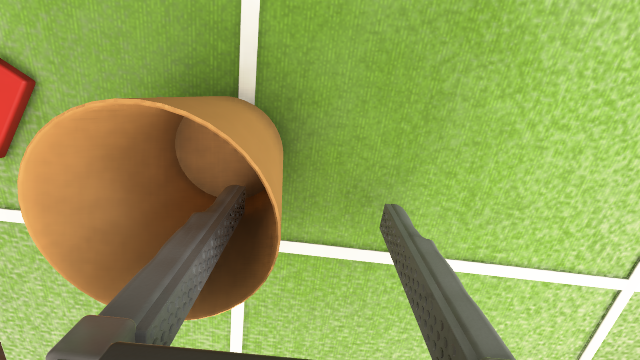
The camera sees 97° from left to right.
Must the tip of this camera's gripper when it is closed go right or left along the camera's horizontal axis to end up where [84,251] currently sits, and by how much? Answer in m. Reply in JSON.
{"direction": "left", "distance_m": 0.090}

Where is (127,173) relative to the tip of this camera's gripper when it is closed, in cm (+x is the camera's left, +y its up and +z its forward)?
(9.1, 2.0, -2.9)

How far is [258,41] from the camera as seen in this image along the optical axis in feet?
0.529

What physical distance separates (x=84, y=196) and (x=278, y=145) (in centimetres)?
8.7

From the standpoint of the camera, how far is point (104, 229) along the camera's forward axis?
0.402ft

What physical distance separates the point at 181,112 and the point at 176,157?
0.360 ft

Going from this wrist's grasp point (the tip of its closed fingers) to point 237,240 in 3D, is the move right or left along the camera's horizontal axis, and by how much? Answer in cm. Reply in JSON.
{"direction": "left", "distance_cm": 4.1}

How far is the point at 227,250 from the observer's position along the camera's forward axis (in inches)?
5.71

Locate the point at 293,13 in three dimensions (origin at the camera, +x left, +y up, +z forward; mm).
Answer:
(15, 92, 157)

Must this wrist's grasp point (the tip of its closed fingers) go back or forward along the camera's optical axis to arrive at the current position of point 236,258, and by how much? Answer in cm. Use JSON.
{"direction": "back", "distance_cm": 3.1}

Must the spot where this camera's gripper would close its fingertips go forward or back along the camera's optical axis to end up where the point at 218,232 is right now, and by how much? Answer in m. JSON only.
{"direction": "back", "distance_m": 0.049}

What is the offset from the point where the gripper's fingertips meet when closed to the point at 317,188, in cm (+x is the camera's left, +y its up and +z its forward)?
(-0.2, 1.1, 2.5)

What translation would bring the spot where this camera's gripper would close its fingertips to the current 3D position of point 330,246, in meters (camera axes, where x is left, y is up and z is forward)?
(-0.011, -0.032, 0.038)

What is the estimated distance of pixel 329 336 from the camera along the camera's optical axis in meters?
0.238

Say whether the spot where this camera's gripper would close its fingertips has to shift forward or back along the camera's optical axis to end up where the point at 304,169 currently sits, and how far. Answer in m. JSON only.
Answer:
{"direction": "forward", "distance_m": 0.020}

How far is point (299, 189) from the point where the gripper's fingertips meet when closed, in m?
0.029

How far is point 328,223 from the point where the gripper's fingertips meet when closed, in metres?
0.038

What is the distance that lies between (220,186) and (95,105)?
0.110 metres

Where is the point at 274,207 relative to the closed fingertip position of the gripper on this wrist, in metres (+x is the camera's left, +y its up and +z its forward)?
(0.012, 0.007, -0.073)

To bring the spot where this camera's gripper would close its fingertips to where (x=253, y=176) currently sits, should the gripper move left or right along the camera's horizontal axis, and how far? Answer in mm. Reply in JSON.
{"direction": "left", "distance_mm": 40}
